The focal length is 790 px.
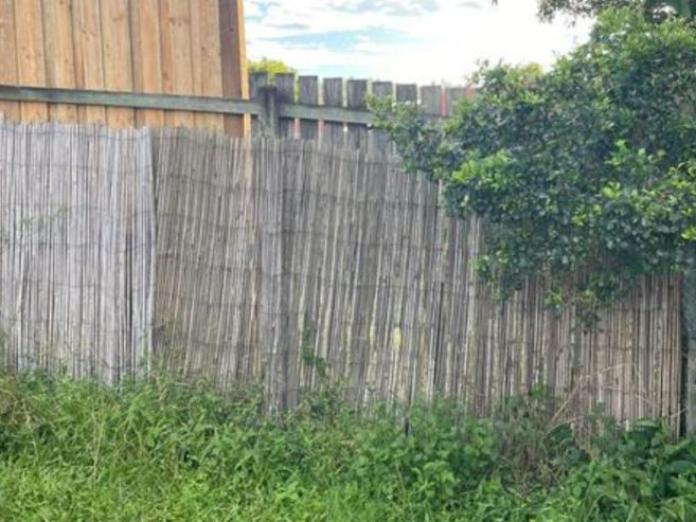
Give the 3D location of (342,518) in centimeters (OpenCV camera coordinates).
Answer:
(-2, 112, 345)

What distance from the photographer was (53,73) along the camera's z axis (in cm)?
540

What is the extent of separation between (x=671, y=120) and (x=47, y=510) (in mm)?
3316

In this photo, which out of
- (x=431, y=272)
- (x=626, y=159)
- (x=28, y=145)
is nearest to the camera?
(x=626, y=159)

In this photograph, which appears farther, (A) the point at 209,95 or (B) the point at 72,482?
(A) the point at 209,95

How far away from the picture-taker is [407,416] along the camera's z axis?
13.4ft

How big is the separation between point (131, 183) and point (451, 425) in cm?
226

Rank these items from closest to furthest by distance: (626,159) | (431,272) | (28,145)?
(626,159), (431,272), (28,145)

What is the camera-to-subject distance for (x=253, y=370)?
14.5 feet

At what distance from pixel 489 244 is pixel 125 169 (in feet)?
7.11

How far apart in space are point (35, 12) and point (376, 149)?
9.28 ft

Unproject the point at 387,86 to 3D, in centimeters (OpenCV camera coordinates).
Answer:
(22, -97, 433)

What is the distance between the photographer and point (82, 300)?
4739 millimetres

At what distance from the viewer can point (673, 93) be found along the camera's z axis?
350cm

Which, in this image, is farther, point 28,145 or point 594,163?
point 28,145

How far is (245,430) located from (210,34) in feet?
8.16

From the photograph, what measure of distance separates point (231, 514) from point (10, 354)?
7.00ft

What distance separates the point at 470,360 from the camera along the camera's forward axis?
4052 millimetres

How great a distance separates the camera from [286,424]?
168 inches

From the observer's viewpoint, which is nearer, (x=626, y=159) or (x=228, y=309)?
(x=626, y=159)

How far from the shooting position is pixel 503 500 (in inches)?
139

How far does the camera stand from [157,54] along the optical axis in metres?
5.12

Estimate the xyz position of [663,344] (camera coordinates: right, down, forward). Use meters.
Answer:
(1.54, 0.41, 3.82)
